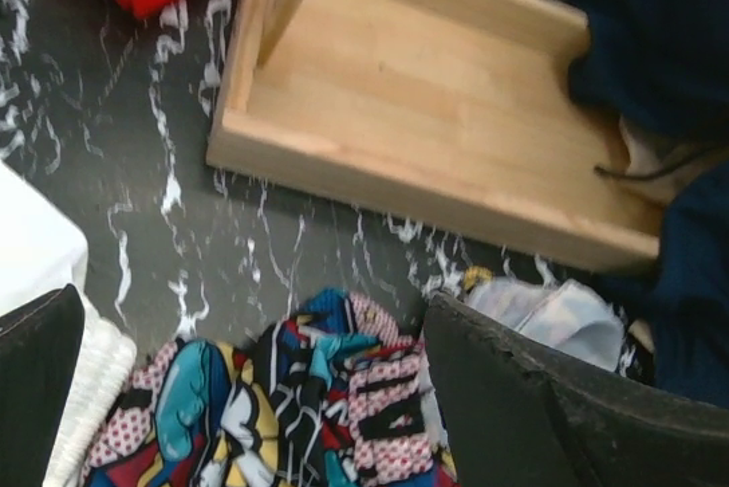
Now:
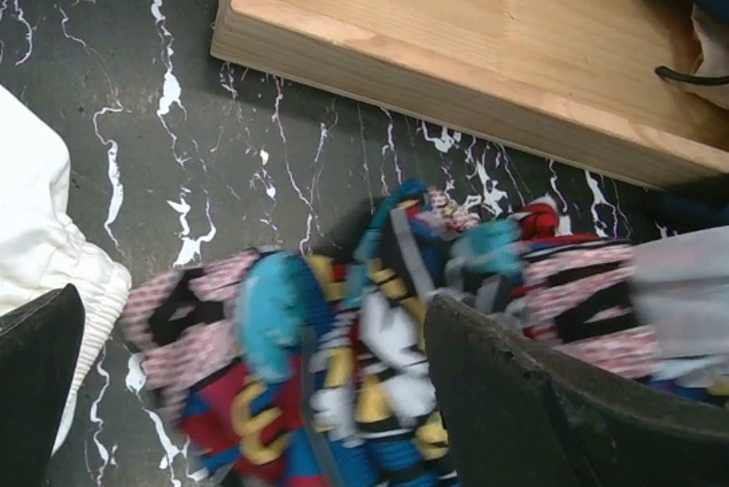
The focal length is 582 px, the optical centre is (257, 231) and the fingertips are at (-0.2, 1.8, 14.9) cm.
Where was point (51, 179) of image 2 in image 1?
[73, 264]
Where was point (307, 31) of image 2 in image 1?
[283, 143]
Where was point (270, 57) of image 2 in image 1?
[254, 164]
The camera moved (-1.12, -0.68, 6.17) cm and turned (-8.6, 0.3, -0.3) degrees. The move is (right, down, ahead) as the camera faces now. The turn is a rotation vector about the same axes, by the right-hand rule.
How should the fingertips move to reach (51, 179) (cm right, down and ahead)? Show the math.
Same point in image 1: (73, 264)
Lens distortion: small
Corrected for the turn = (73, 264) rotated by (8.6, -0.3, 0.3) degrees = (69, 175)
Disparity in x = 69 - 51 = 18 px
Pixels from centre = 69 - 257 = -188 px
Depth = (focal length · move right - pixels from centre · move ahead) / disparity = (582 · (-1.12) - (-188) · 6.17) / 18 = (-651.84 - (-1159.96)) / 18 = 508.12 / 18 = 28.2 cm
Right of the camera = (x - centre x) · depth / focal length = (51 - 257) · 28.2 / 582 = -10.0 cm
Down from the camera = (y - centre y) · depth / focal length = (179 - 231) · 28.2 / 582 = -2.5 cm
Offset = (right, down, depth) - fingertips = (-10.0, -2.5, 28.2) - (-0.2, 1.8, 14.9) = (-9.8, -4.3, 13.3) cm
Between the fingers? no
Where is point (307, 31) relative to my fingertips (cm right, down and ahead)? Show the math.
Same point in image 1: (283, 143)
Lens distortion: small
Corrected for the turn = (283, 143) rotated by (8.6, -0.3, 0.3) degrees = (282, 51)
Disparity in x = 282 - 307 = -25 px
Pixels from centre = 282 - 257 = 25 px
Depth = (focal length · move right - pixels from centre · move ahead) / disparity = (582 · (-1.12) - 25 · 6.17) / (-25) = (-651.84 - 154.25) / (-25) = -806.09 / (-25) = 32.2 cm
Right of the camera = (x - centre x) · depth / focal length = (307 - 257) · 32.2 / 582 = 2.8 cm
Down from the camera = (y - centre y) · depth / focal length = (31 - 231) · 32.2 / 582 = -11.1 cm
Offset = (right, down, depth) - fingertips = (2.8, -11.1, 32.2) - (-0.2, 1.8, 14.9) = (3.0, -12.9, 17.3) cm
Between the fingers? no
